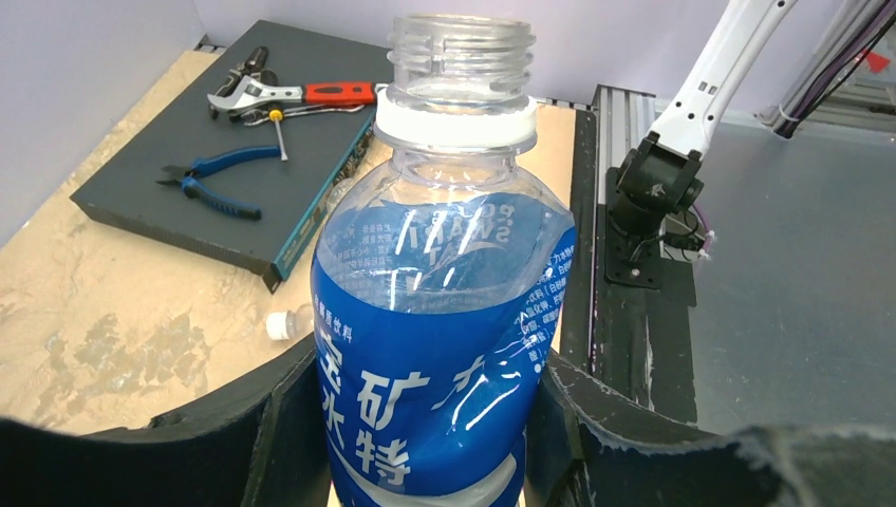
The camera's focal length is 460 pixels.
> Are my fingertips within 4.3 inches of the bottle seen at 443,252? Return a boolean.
True
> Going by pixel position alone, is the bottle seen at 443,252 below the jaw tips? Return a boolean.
False
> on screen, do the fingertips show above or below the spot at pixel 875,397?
Above
